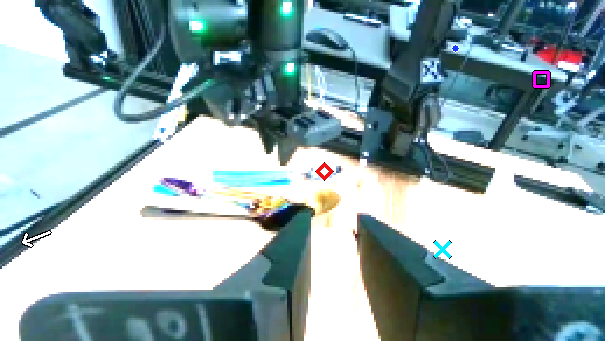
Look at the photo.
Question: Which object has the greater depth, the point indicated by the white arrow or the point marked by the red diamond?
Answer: The point marked by the red diamond sits farther back.

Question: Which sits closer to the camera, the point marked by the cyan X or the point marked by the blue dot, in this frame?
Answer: The point marked by the cyan X is nearer.

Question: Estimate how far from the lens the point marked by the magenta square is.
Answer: Maybe 77.1 centimeters.

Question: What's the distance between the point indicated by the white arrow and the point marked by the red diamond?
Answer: 36.1 centimeters

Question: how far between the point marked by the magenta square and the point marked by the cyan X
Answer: 65.0 centimeters or so.

